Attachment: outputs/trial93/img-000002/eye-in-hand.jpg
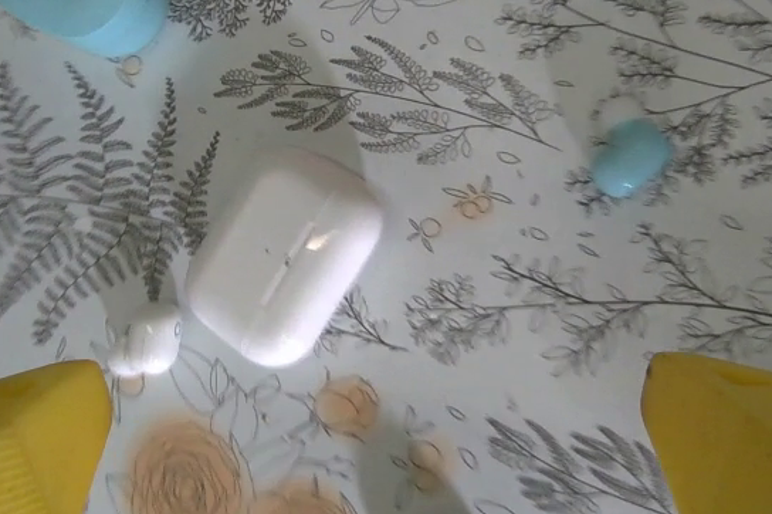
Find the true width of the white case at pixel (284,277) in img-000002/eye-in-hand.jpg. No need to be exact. approx. 4 centimetres
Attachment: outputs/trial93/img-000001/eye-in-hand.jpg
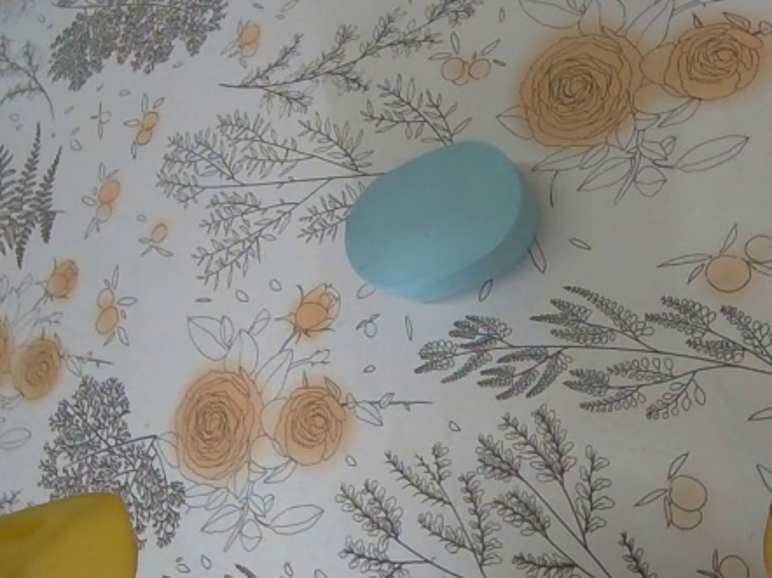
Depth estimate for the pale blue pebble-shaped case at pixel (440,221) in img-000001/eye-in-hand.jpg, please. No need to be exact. approx. 20 centimetres
